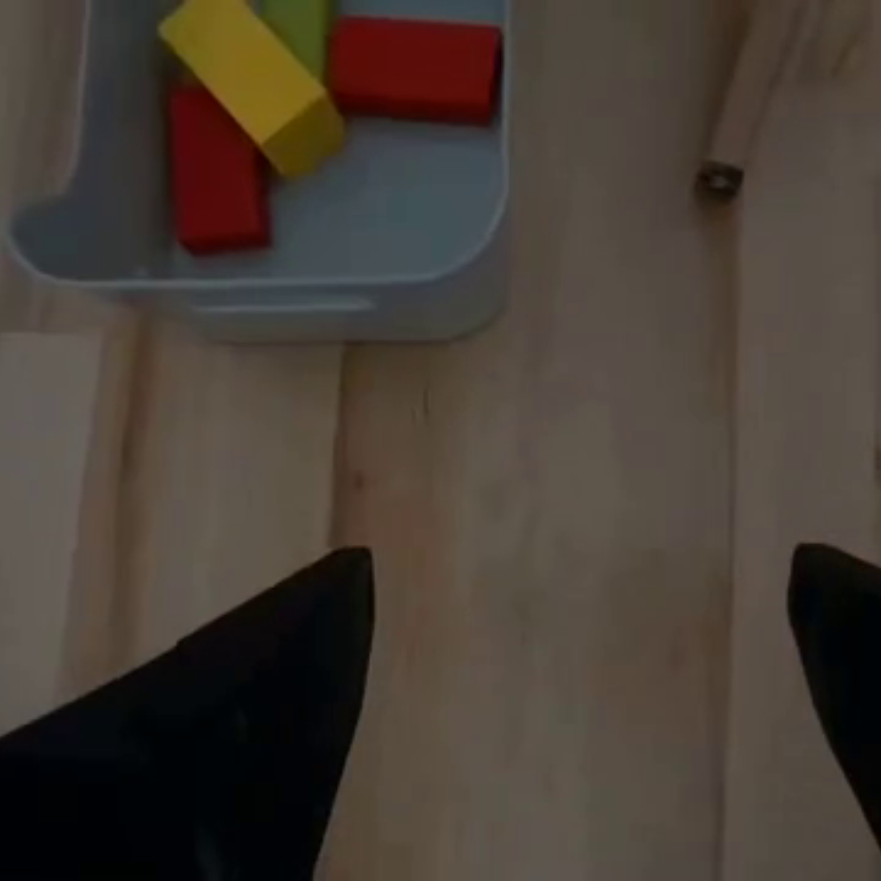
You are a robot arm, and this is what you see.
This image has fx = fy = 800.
Question: To get the red bar near column 414, row 69 farther from the gripper, should someone slide it right or left in the camera image?
[1] right [2] left
Answer: [2] left

Question: When the gripper slides sideways to push the red bar near column 414, row 69, which side of the gripper leads, right or left, from the camera's view?
[1] left [2] right
Answer: [1] left

